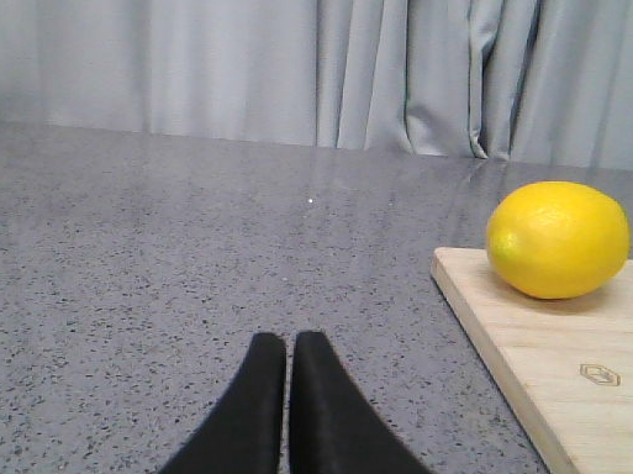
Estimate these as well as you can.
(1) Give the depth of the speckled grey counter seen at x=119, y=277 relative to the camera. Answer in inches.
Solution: Approx. 14.3 inches
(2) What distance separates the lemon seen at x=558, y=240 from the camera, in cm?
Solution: Approx. 31.9 centimeters
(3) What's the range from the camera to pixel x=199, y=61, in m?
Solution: Approx. 0.677 meters
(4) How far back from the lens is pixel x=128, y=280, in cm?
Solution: Approx. 36.0 centimeters
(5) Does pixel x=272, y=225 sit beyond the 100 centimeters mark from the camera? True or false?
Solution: False
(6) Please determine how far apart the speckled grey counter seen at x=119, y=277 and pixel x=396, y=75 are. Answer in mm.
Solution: Approx. 439 millimeters
